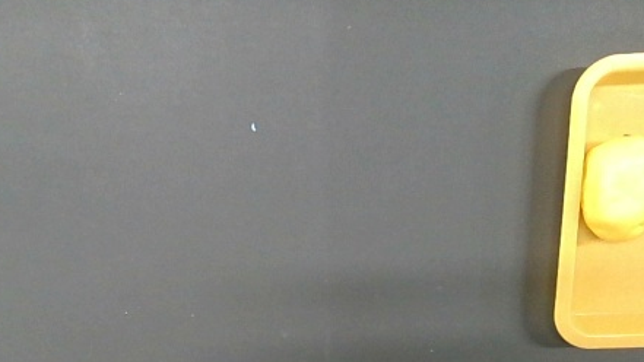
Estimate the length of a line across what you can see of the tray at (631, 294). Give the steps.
Physical size ~ 27.0 cm
Opposite edges: (629, 54), (629, 346)
Size in the image = 346 - 54 = 292 px
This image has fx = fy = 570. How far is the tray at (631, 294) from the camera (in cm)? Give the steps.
Depth = focal length * physical size / size in the image = 570 * 27.0 / 292 = 52.7 cm
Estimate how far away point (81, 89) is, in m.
0.52
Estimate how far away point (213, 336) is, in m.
0.57
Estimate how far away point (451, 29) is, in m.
0.49
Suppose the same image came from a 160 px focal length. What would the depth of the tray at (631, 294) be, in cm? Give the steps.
Depth = focal length * physical size / size in the image = 160 * 27.0 / 292 = 14.8 cm
